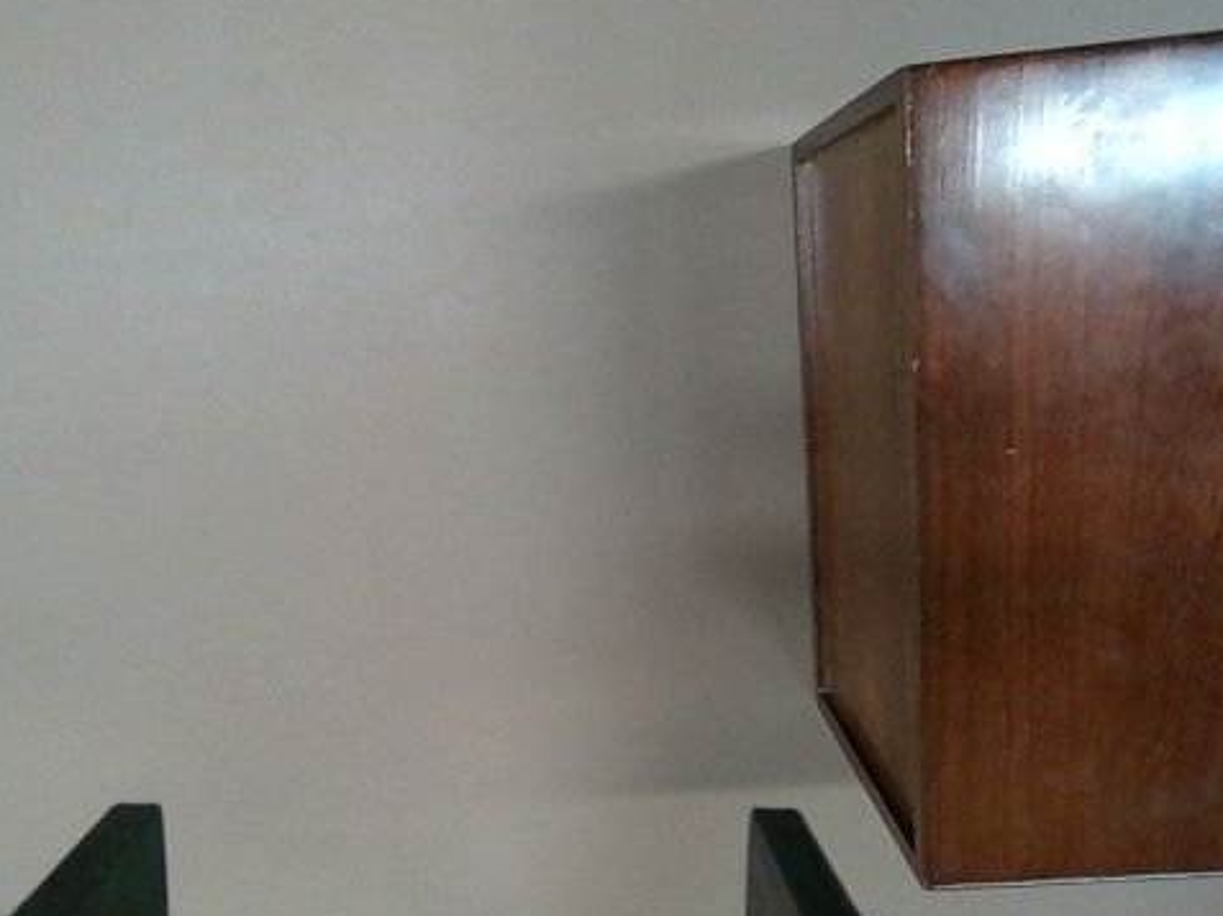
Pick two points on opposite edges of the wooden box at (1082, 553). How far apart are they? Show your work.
Real size: about 33.7 cm
Endpoints: (1059, 52), (1098, 872)
Size in the image = sqrt((1098 - 1059)^2 + (872 - 52)^2) = 821 px
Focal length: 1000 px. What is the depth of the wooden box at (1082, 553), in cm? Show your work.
Depth = focal length * real size / size in the image = 1000 * 33.7 / 821 = 41.0 cm
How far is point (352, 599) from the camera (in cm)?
64.5
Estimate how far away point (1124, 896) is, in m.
0.650
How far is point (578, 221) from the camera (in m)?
0.592
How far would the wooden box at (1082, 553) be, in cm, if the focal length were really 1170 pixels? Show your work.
Depth = focal length * real size / size in the image = 1170 * 33.7 / 821 = 48.0 cm
